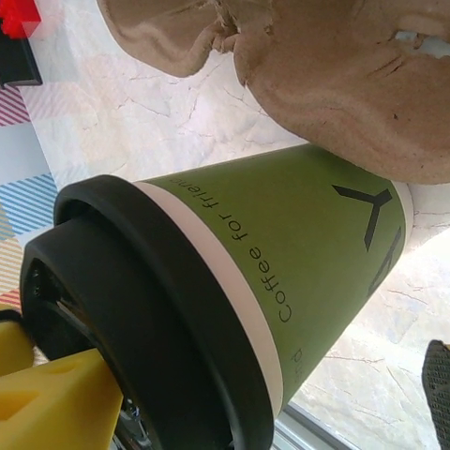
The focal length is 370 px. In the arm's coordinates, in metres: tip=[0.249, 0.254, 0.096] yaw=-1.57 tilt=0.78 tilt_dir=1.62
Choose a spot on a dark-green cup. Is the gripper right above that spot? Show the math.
Dark-green cup: pixel (322, 244)
Spot straight below the gripper: (342, 310)
Gap right in the picture ≈ -0.005 m
Gap up in the picture ≈ 0.023 m
Picture right, in the arm's axes = (cos(yaw), sin(yaw)) = (cos(-1.57), sin(-1.57)) = (0.001, -1.000)
Picture up, in the arm's axes = (-sin(yaw), cos(yaw)) = (1.000, 0.001)
Move = gap right × picture right + gap up × picture up = -0.005 × (0.001, -1.000) + 0.023 × (1.000, 0.001) = (0.023, 0.005) m
Goal = tip + move = (0.249, 0.254) + (0.023, 0.005) = (0.272, 0.259) m
Distance to move = √(0.023² + 0.005²) = 0.024 m
Lined up (within 0.02 m)? 0.024 ≥ 0.02, so no
